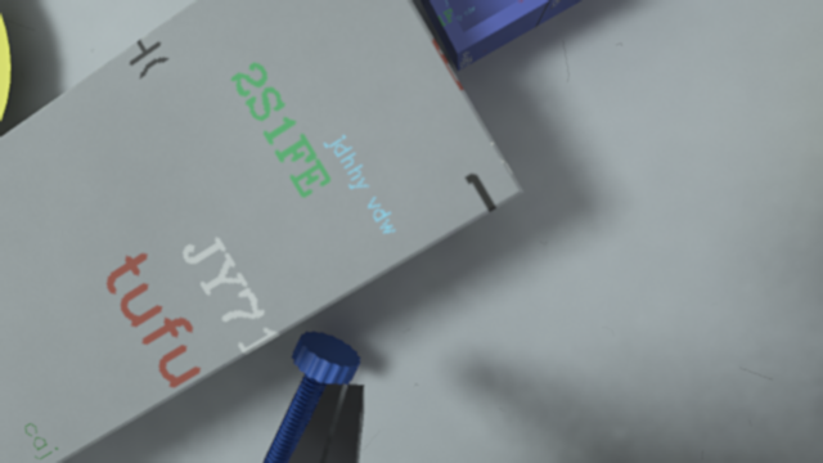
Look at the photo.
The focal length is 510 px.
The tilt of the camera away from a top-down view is 8 degrees.
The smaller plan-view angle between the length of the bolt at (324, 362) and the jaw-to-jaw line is 66 degrees.
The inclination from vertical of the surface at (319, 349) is 1 degree.
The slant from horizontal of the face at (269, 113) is 0 degrees.
